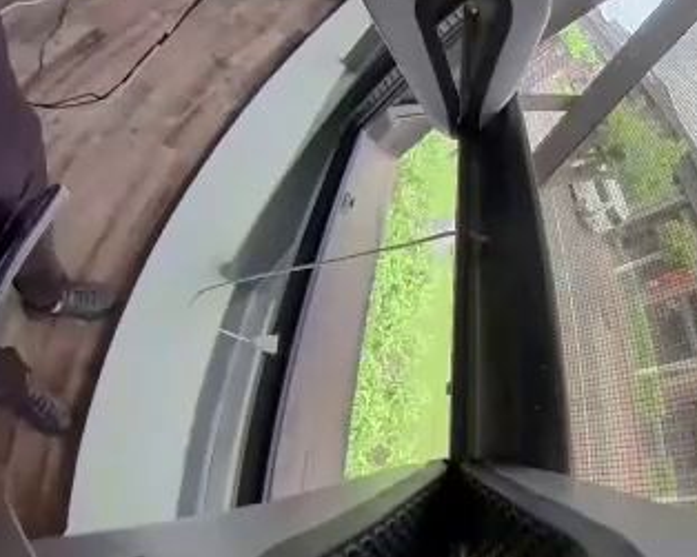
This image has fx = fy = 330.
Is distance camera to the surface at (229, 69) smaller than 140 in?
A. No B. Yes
B
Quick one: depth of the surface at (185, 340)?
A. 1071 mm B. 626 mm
A
